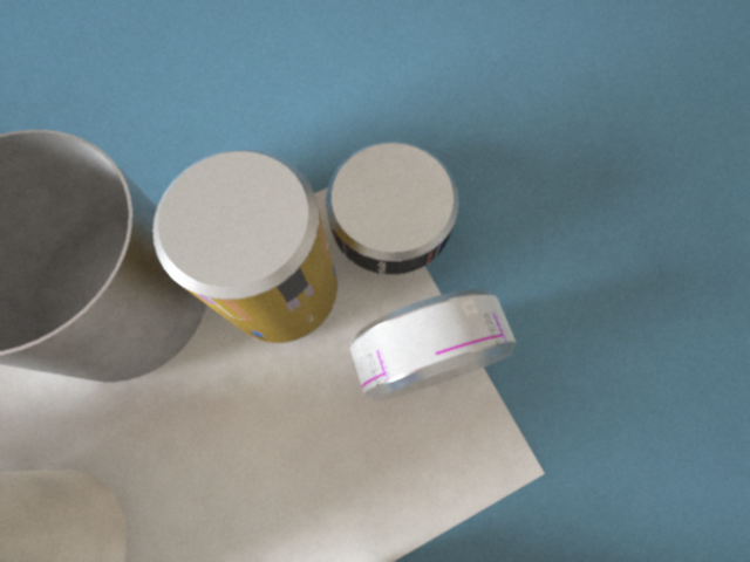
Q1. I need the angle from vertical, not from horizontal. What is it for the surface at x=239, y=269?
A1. 90 degrees

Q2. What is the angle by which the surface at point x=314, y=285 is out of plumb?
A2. 0 degrees

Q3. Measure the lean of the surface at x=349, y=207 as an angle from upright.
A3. 90 degrees

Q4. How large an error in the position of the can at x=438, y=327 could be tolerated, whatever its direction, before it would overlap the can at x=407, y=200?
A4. 1.5 inches

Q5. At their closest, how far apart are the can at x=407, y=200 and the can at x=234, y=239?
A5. 0.4 inches

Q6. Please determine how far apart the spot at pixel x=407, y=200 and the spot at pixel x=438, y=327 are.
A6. 4.1 inches

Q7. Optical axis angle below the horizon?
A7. 72 degrees

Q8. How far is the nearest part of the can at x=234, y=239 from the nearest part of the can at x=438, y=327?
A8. 1.1 inches

